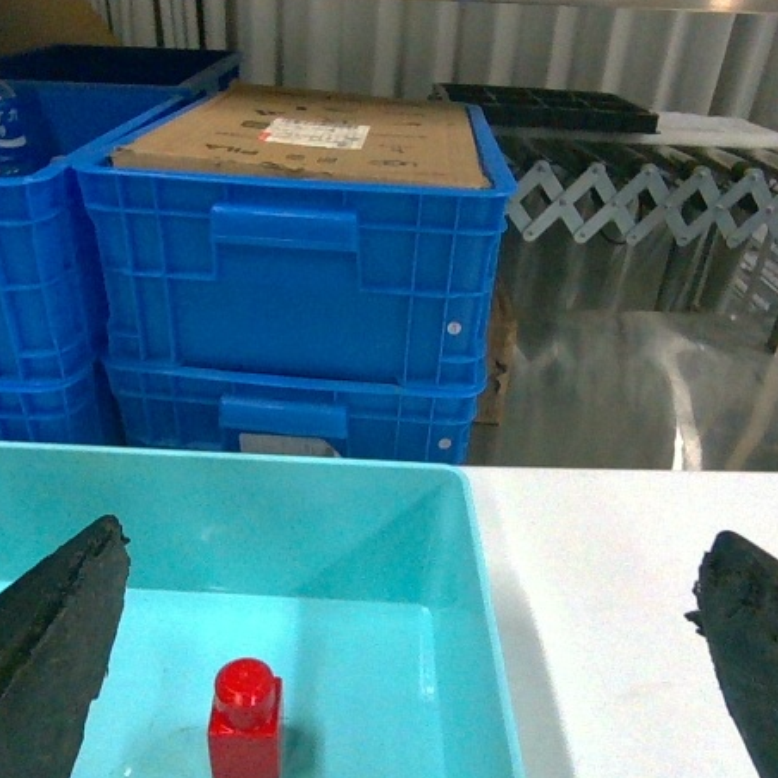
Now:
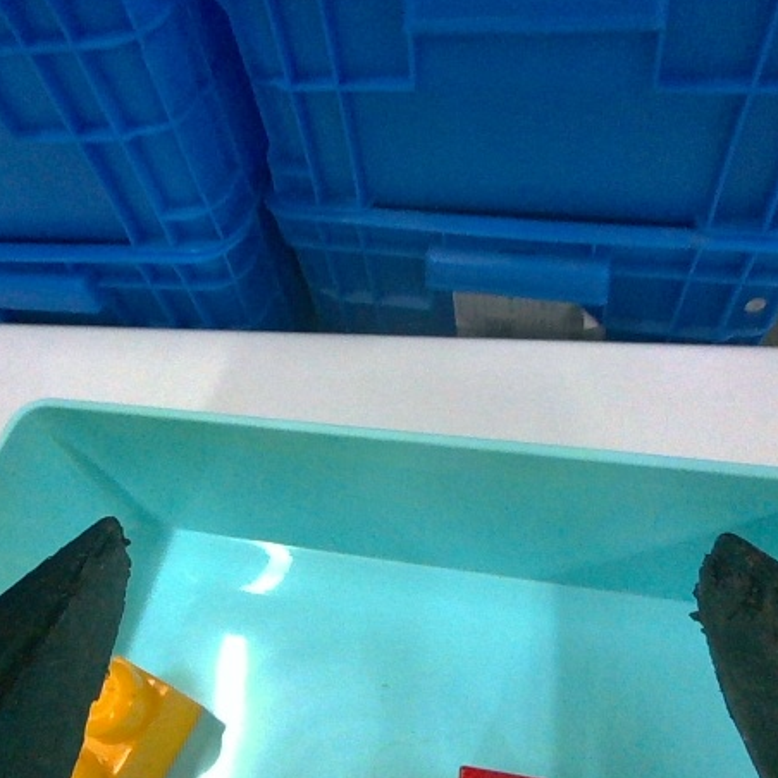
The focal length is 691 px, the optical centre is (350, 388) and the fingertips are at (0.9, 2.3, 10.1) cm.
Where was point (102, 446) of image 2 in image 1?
out of view
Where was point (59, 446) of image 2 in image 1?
out of view
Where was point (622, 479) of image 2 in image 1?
[332, 476]
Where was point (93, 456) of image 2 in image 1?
out of view
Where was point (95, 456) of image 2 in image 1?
out of view
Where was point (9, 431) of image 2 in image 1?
out of view
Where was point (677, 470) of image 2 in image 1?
[362, 467]
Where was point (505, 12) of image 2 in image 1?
[270, 234]
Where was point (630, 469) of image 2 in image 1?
[337, 467]
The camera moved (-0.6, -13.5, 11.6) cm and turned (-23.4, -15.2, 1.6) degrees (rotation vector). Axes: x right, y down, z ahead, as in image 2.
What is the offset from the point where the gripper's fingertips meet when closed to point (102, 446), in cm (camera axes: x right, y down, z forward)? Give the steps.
In image 1: out of view, so can't triangulate
Depth ≈ 29.9 cm
Right of the camera = (x - centre x) × depth / focal length = (102 - 350) × 29.9 / 691 = -10.7 cm
Down from the camera = (y - centre y) × depth / focal length = (446 - 388) × 29.9 / 691 = 2.5 cm
Offset = (right, down, depth) - fingertips = (-10.7, 2.5, 29.9) - (0.9, 2.3, 10.1) = (-11.6, 0.2, 19.8) cm
Between the fingers? no
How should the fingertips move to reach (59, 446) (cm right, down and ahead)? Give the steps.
In image 1: out of view, so can't triangulate
Depth ≈ 29.7 cm
Right of the camera = (x - centre x) × depth / focal length = (59 - 350) × 29.7 / 691 = -12.5 cm
Down from the camera = (y - centre y) × depth / focal length = (446 - 388) × 29.7 / 691 = 2.5 cm
Offset = (right, down, depth) - fingertips = (-12.5, 2.5, 29.7) - (0.9, 2.3, 10.1) = (-13.4, 0.2, 19.6) cm
Between the fingers? no
